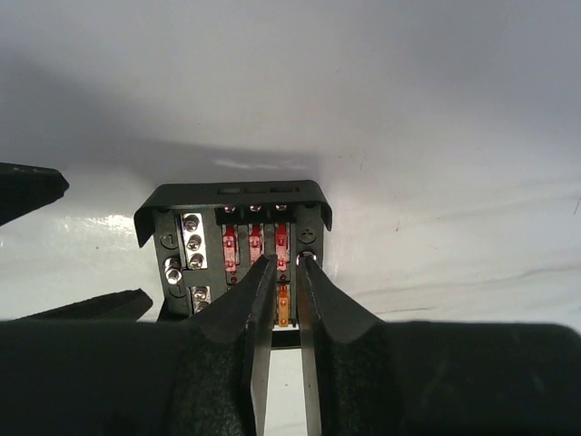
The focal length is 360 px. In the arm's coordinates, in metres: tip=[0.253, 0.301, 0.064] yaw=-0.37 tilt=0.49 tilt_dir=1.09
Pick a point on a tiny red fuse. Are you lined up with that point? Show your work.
Tiny red fuse: at (255, 240)
Where the gripper would land: (278, 237)
Error right in the image ~ -0.011 m
Error up in the image ~ 0.002 m
Image right, in the arm's axes = (cos(yaw), sin(yaw)) = (cos(-0.37), sin(-0.37)) = (0.932, -0.362)
Image up, in the arm's axes = (-sin(yaw), cos(yaw)) = (0.362, 0.932)
Move = error right * image right + error up * image up = -0.011 * (0.932, -0.362) + 0.002 * (0.362, 0.932) = (-0.010, 0.006) m
Goal = tip + move = (0.253, 0.301) + (-0.010, 0.006) = (0.243, 0.307) m
Length of the move = sqrt((-0.010)**2 + 0.006**2) = 0.012 m
Lined up (within 0.02 m)? 0.012 < 0.02, so yes
